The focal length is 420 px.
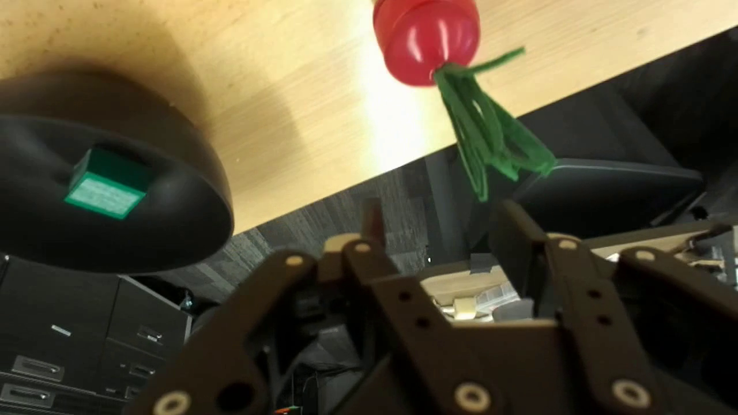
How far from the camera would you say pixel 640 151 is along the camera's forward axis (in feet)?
3.764

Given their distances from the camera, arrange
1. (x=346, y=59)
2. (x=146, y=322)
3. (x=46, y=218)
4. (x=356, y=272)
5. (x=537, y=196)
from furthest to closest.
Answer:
(x=146, y=322) > (x=537, y=196) > (x=46, y=218) > (x=346, y=59) > (x=356, y=272)

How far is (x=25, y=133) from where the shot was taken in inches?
10.98

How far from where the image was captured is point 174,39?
235mm

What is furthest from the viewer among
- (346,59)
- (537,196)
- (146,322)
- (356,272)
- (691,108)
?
(146,322)

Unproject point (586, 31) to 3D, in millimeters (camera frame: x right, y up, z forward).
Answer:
(130, 108, 255)

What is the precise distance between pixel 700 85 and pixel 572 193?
63.7 cm

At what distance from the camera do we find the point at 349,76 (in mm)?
266

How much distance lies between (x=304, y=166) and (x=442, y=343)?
0.874 ft

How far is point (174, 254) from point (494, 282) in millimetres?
873

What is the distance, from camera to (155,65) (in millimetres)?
248

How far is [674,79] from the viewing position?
4.352 ft

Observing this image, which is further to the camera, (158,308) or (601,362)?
(158,308)

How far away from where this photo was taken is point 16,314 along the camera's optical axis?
4.951 ft

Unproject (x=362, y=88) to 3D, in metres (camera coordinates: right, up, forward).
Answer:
(-0.005, 0.079, 0.274)

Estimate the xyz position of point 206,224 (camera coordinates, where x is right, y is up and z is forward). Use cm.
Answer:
(-12.2, -1.1, 31.6)

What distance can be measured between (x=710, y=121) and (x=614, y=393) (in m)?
1.868

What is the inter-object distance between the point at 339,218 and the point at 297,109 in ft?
5.174

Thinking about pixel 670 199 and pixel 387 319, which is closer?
pixel 387 319

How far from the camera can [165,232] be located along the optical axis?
338mm

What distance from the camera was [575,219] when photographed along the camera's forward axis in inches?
50.45

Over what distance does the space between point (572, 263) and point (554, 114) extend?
1206mm
